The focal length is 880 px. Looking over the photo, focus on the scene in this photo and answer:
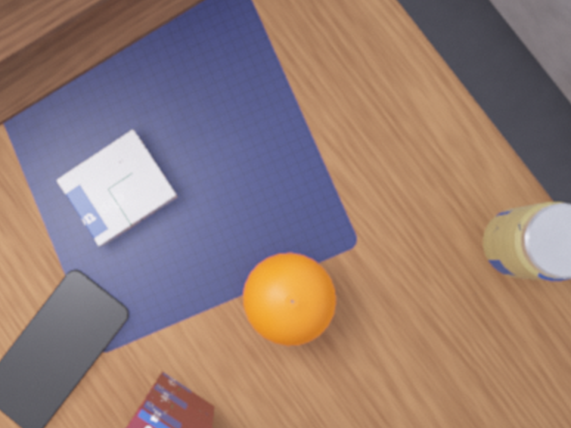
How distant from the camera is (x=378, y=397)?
2.755 ft

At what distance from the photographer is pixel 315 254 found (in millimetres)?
842

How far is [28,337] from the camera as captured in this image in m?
0.814

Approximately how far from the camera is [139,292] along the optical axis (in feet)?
2.724

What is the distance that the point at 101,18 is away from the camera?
0.828 metres

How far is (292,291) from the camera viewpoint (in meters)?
0.764

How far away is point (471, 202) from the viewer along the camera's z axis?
0.854 m

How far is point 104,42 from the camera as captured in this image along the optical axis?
0.827 metres
